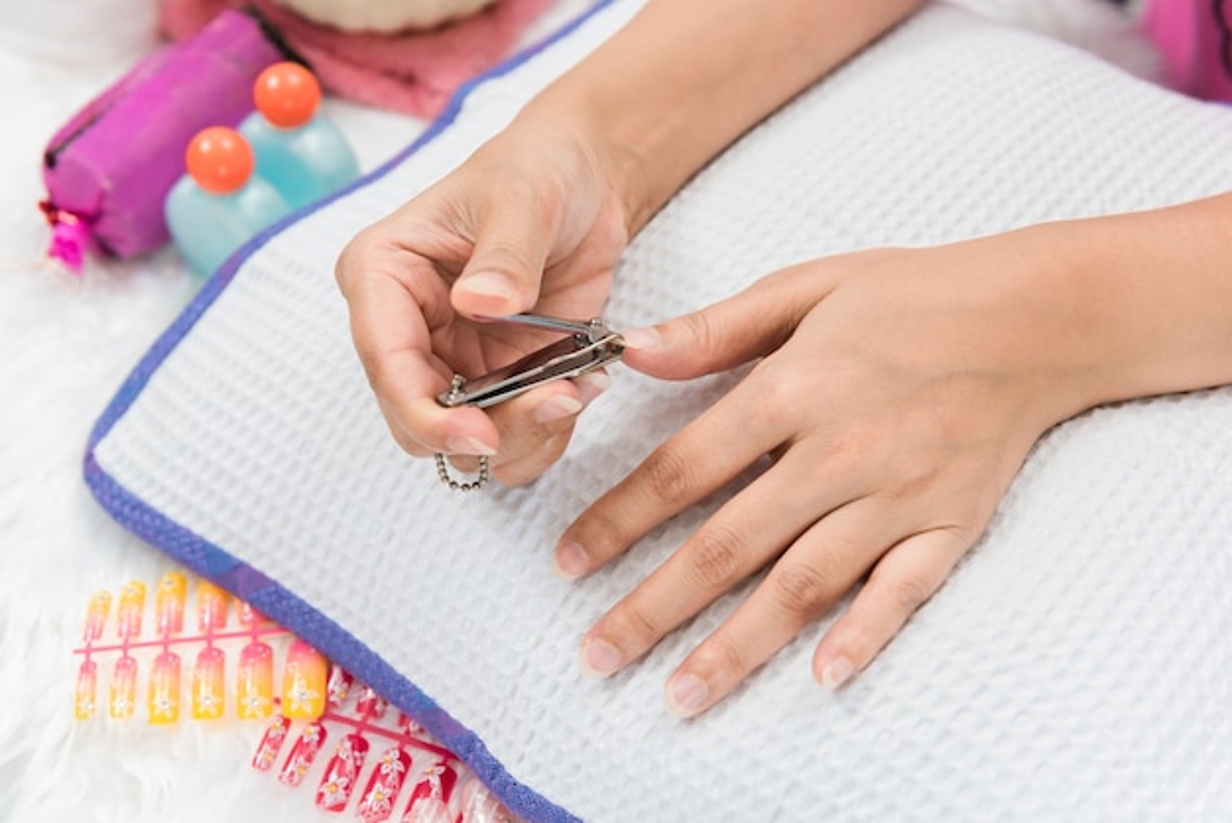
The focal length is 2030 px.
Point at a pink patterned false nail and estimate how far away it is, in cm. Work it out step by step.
Position in the image: (341, 772)
Edge pixels: (325, 810), (359, 735)
Span in the image = sqrt((359 - 325)^2 + (810 - 735)^2) = 82 px
Physical span: about 2.6 cm
Distance = focal length * physical span / span in the image = 2030 * 2.6 / 82 = 64.4 cm
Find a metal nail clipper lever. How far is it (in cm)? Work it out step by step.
Position in the image: (542, 361)
Edge pixels: (439, 402), (616, 333)
Span in the image = sqrt((616 - 439)^2 + (402 - 333)^2) = 190 px
Physical span: about 5.3 cm
Distance = focal length * physical span / span in the image = 2030 * 5.3 / 190 = 56.6 cm
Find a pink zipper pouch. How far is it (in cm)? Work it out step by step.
Position in the image: (148, 136)
Edge pixels: (50, 253), (254, 16)
Span in the image = sqrt((254 - 50)^2 + (253 - 16)^2) = 313 px
Physical span: about 12.2 cm
Distance = focal length * physical span / span in the image = 2030 * 12.2 / 313 = 79.1 cm
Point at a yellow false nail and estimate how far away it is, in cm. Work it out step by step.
Position in the image: (304, 682)
Edge pixels: (302, 717), (304, 642)
Span in the image = sqrt((304 - 302)^2 + (717 - 642)^2) = 75 px
Physical span: about 2.4 cm
Distance = focal length * physical span / span in the image = 2030 * 2.4 / 75 = 65.0 cm
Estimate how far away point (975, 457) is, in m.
0.602
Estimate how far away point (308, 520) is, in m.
0.660
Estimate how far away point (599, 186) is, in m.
0.657
